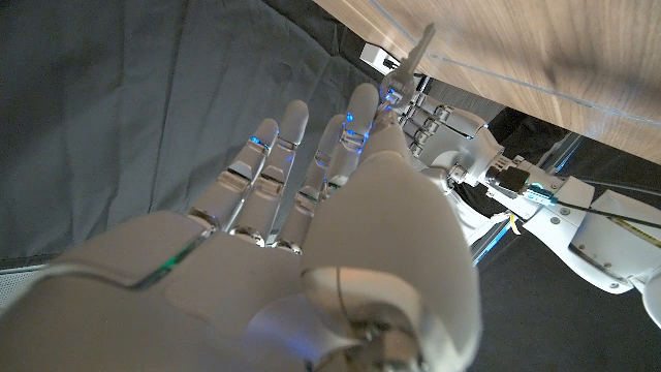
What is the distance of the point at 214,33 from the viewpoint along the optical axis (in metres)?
0.54

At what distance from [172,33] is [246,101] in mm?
216

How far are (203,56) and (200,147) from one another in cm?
23.1

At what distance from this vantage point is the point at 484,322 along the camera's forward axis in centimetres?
148.4

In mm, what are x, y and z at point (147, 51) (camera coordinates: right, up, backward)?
(-386, 280, -494)

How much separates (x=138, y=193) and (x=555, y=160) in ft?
6.29

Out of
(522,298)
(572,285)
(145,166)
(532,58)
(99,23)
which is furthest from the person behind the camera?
(522,298)

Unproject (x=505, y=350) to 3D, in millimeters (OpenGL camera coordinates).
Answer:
(1097, -897, -1398)

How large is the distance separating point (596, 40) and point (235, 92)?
2.225 ft

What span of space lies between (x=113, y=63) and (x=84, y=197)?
329 millimetres

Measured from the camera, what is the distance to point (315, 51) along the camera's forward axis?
27.89 inches

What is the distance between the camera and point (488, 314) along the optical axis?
1.48 meters

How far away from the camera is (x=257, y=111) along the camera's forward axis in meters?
0.72

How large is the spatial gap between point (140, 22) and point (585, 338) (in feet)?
6.90

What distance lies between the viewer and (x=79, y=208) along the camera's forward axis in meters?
0.59

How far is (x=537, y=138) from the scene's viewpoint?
835mm

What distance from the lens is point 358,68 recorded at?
838mm

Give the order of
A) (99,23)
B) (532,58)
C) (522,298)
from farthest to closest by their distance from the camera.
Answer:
(522,298) > (99,23) > (532,58)

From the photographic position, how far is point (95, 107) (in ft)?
1.63

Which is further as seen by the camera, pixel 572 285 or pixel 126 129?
pixel 572 285

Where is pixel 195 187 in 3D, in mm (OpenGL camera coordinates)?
(-423, 13, -745)

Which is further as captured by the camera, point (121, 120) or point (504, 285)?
point (504, 285)

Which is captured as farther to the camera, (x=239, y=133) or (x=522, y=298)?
(x=522, y=298)
